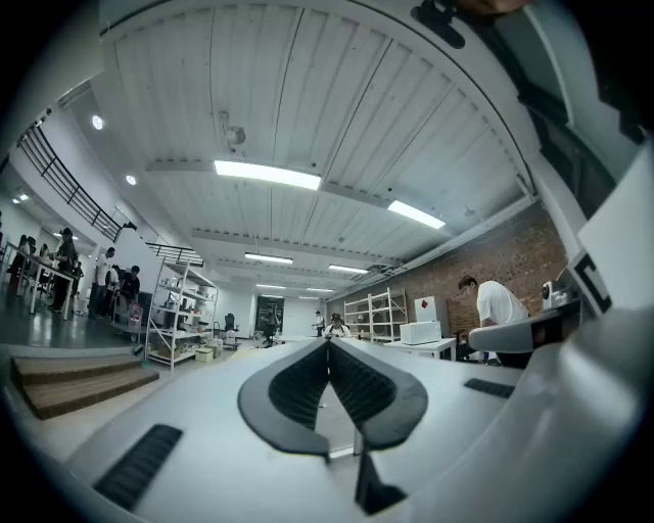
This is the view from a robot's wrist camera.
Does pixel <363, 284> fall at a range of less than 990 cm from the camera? Yes
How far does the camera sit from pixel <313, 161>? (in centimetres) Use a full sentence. The depth of pixel <313, 161> is 181.8 cm.
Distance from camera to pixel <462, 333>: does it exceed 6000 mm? No
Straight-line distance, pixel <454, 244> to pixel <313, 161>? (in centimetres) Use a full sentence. In the real scene, pixel <454, 244> and pixel <313, 161> are separated by 357.5 cm, point to point.
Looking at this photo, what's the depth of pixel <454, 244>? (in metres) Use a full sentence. The camera sees pixel <454, 244> at a depth of 3.085 m.
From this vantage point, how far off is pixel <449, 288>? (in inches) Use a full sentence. In camera coordinates, pixel <449, 288> has a depth of 128.0 in.
